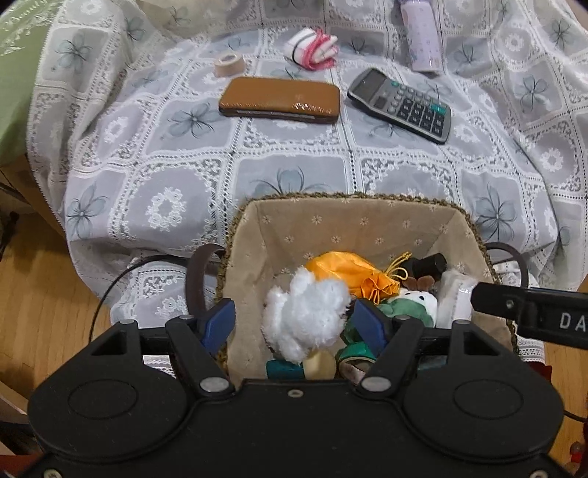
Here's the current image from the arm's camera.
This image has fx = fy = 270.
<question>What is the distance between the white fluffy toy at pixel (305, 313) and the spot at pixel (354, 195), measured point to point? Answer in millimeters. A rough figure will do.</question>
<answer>127 mm</answer>
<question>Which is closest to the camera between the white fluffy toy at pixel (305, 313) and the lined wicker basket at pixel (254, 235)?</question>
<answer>The white fluffy toy</answer>
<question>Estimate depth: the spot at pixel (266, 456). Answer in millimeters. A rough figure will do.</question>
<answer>39 mm</answer>
